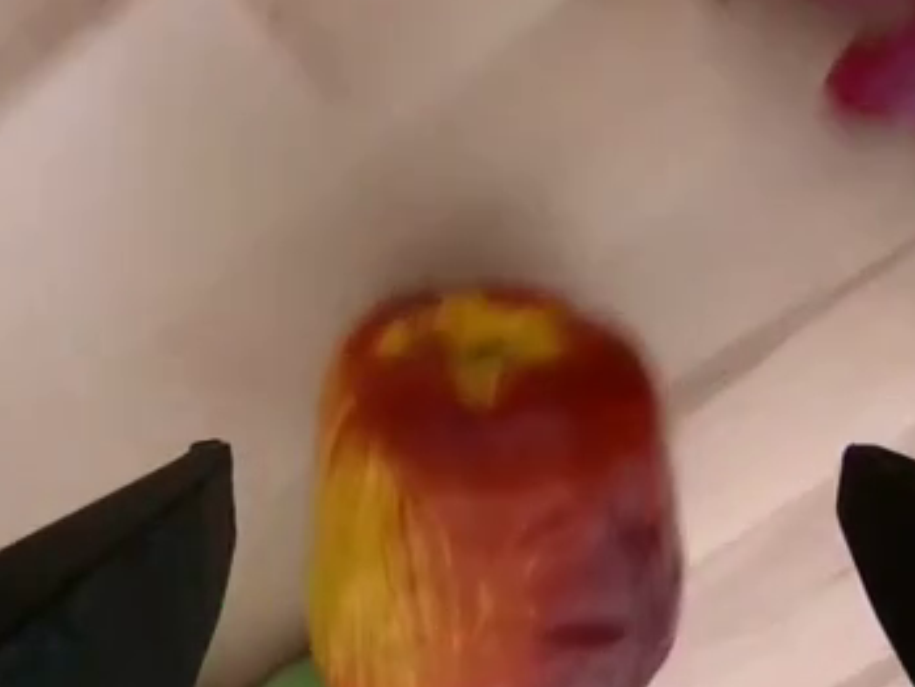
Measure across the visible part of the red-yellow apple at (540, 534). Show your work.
True size ~ 6.0 cm
Edges: (318, 534), (675, 534)
Size in the image = 675 - 318 = 357 px
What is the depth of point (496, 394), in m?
0.133
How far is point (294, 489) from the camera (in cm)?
19.6
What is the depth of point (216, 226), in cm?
16.3
